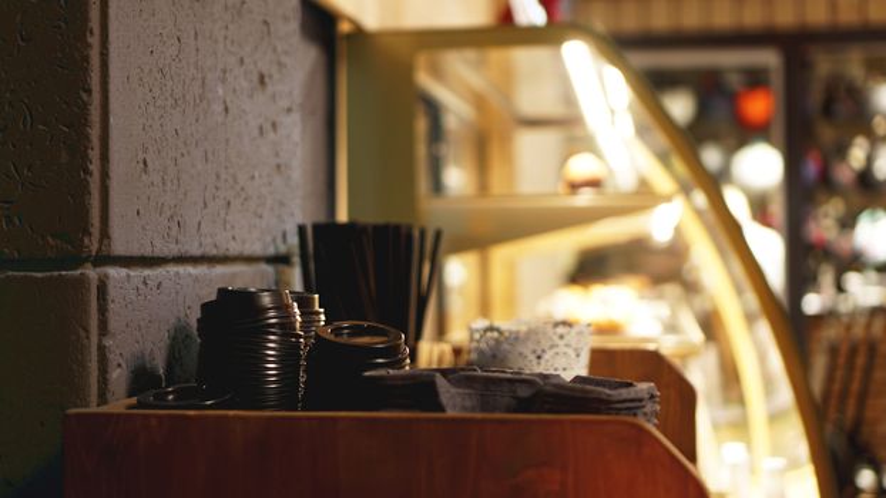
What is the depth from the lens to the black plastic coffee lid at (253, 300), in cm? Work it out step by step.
Edges: (215, 299), (291, 301)
True size across the line of sight ≈ 7.6 cm
Size in pixels = √((291 - 215)² + (301 - 299)²) = 76 px
Focal length ≈ 1080 px
Distance = focal length × true size / size in pixels = 1080 × 7.6 / 76 = 108.0 cm
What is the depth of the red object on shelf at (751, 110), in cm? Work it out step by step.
Edges: (755, 85), (755, 130)
True size across the line of sight ≈ 29.2 cm
Size in pixels = 130 - 85 = 45 px
Distance = focal length × true size / size in pixels = 1080 × 29.2 / 45 = 700.8 cm
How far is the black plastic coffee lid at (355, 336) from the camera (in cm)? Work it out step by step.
Edges: (316, 332), (406, 338)
True size across the line of sight ≈ 9.0 cm
Size in pixels = √((406 - 316)² + (338 - 332)²) = 90 px
Distance = focal length × true size / size in pixels = 1080 × 9.0 / 90 = 108.0 cm
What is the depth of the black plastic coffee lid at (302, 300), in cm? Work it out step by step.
Edges: (290, 296), (319, 298)
True size across the line of sight ≈ 3.3 cm
Size in pixels = √((319 - 290)² + (298 - 296)²) = 29 px
Distance = focal length × true size / size in pixels = 1080 × 3.3 / 29 = 122.9 cm
